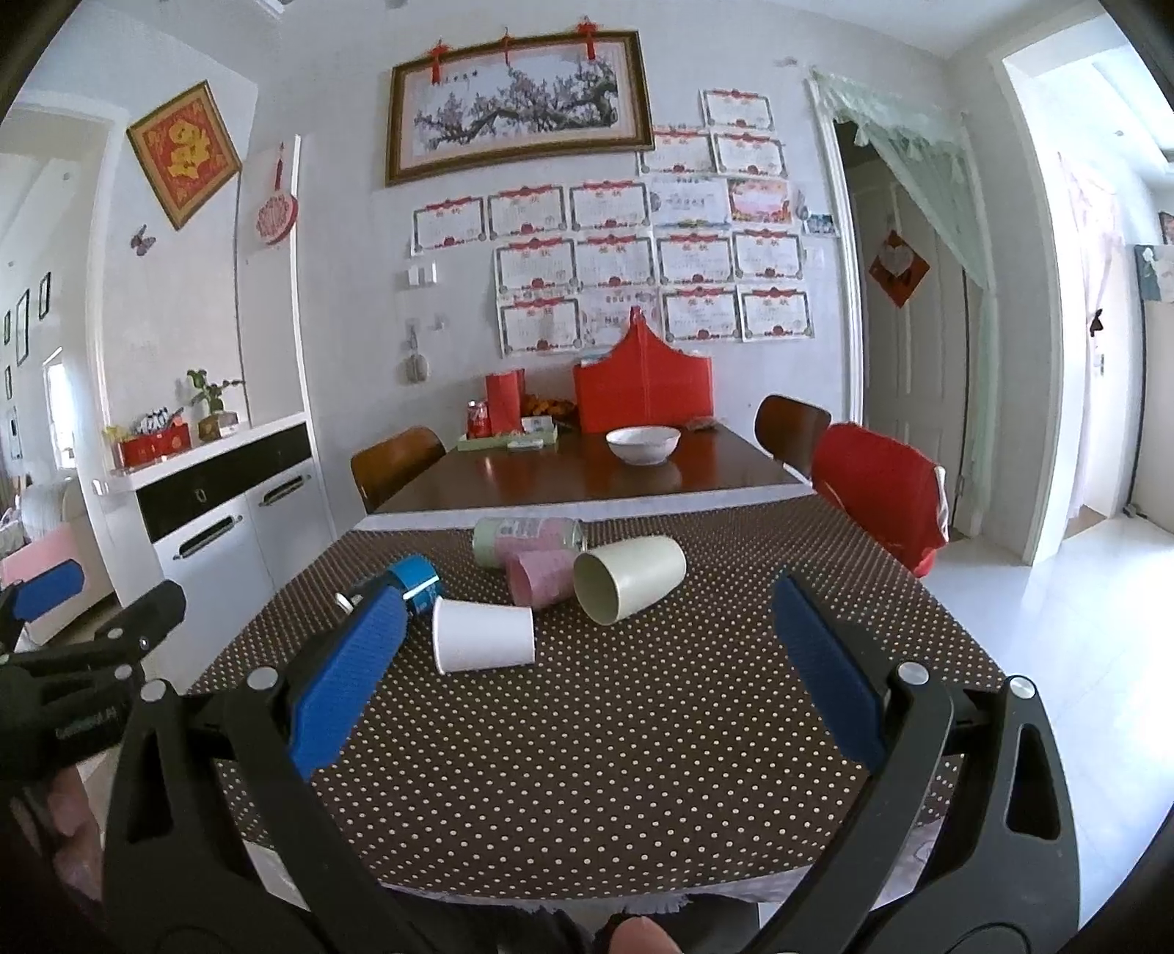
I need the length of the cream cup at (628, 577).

12.3 cm

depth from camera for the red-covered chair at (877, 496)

68.0 cm

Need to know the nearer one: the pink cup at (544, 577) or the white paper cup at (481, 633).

The white paper cup

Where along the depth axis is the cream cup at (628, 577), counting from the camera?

41.9 cm

